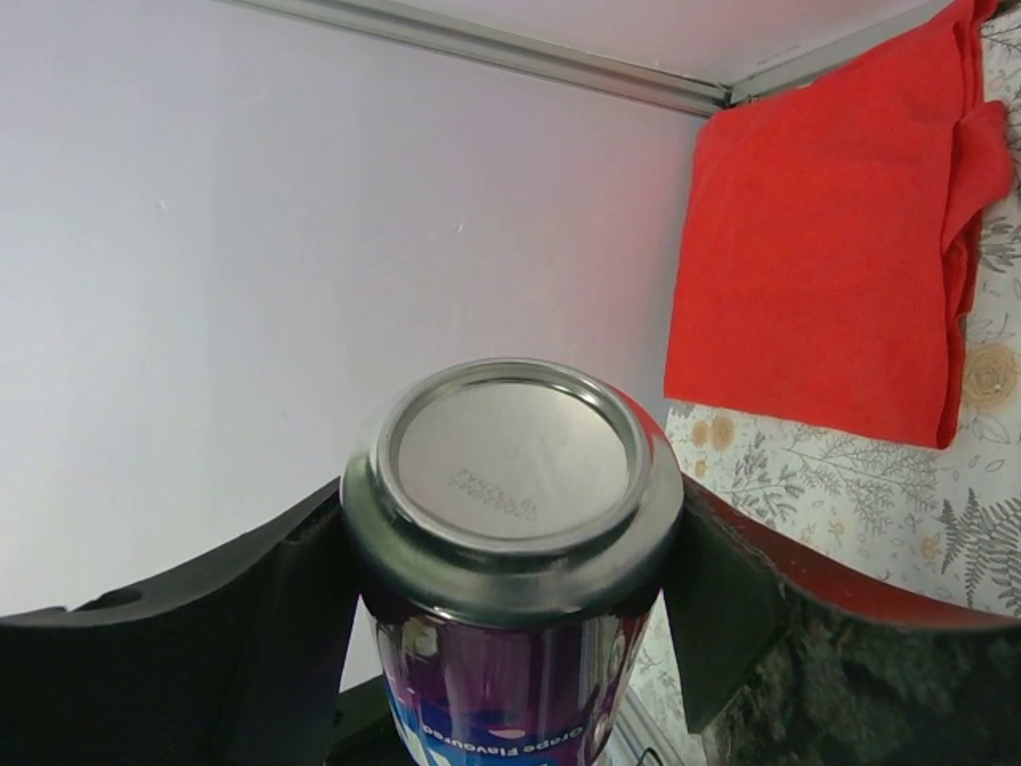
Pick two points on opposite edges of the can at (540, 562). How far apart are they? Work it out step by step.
Physical span ≈ 5.1 cm
Edge pixels: (362, 562), (661, 562)
Span in pixels = 661 - 362 = 299 px
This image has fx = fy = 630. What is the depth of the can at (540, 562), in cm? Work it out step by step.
Distance from the camera = focal length · physical span / span in pixels = 630 · 5.1 / 299 = 10.7 cm
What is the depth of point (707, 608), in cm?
9.9
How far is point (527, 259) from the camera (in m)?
0.73
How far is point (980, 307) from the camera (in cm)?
40.5
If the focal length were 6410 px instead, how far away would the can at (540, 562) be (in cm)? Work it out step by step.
Distance from the camera = focal length · physical span / span in pixels = 6410 · 5.1 / 299 = 109.3 cm
